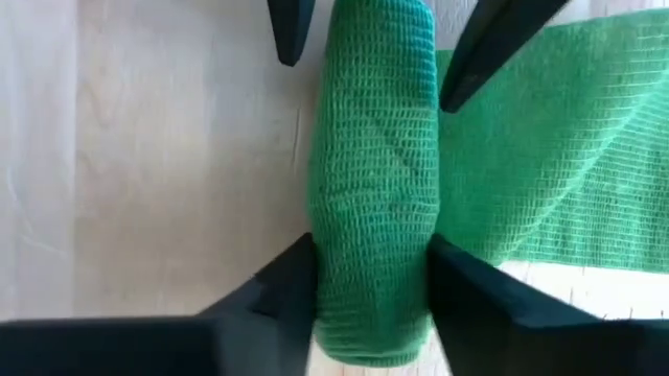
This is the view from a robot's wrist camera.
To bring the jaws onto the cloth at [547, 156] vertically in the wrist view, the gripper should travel 2.7 cm up.
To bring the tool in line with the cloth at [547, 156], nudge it right.
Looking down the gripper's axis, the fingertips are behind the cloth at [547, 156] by 1.1 cm.
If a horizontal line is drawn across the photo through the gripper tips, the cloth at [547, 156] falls above it.
